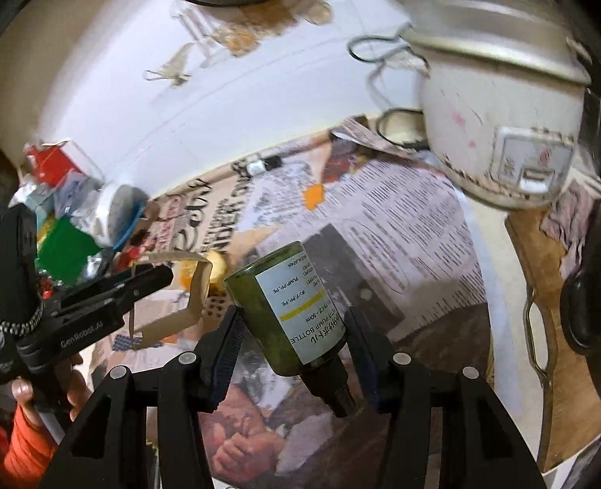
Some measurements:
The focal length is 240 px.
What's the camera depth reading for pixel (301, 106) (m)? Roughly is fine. Measured from the camera, pixel (301, 106) is 0.39 meters away.
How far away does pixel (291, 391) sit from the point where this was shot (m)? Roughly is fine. By my estimate, pixel (291, 391) is 0.22 meters from the camera.
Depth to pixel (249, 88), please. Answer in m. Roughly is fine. From where the picture was taken, pixel (249, 88) is about 0.36 meters away.
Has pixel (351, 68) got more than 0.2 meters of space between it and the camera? Yes
